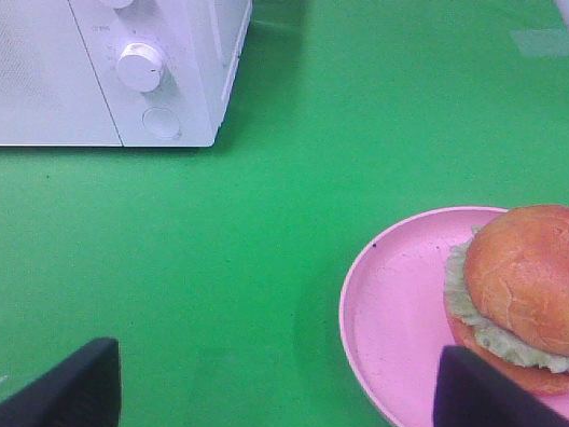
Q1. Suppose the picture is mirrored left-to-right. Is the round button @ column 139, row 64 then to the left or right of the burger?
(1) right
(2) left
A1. 1

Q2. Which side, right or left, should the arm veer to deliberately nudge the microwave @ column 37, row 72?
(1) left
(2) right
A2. 1

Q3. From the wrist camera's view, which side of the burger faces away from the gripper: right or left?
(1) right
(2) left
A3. 1

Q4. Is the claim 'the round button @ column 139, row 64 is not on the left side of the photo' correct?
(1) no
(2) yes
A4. 1

